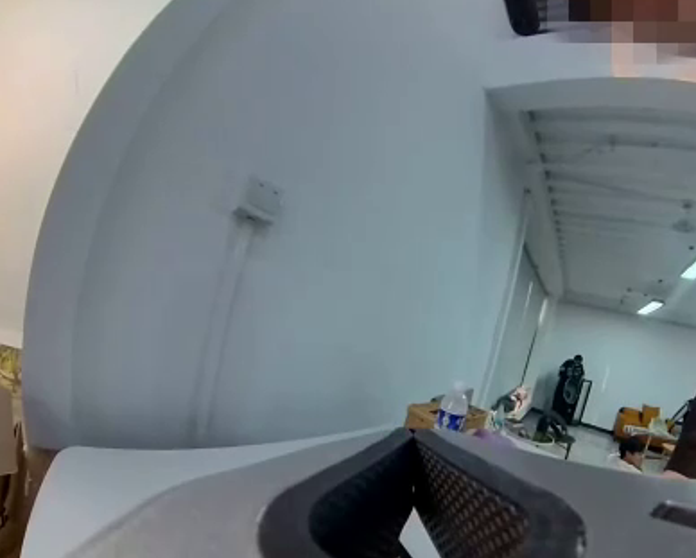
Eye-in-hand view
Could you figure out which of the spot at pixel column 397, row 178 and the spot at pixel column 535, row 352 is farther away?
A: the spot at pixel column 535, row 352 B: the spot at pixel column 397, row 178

A

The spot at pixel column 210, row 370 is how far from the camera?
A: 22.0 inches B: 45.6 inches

A

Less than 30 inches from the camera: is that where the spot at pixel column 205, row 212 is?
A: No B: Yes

B

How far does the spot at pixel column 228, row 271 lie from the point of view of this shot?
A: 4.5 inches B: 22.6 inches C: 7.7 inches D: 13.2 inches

B

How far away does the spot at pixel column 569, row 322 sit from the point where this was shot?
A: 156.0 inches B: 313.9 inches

A

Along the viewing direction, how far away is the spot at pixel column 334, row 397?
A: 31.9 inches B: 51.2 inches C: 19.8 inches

A

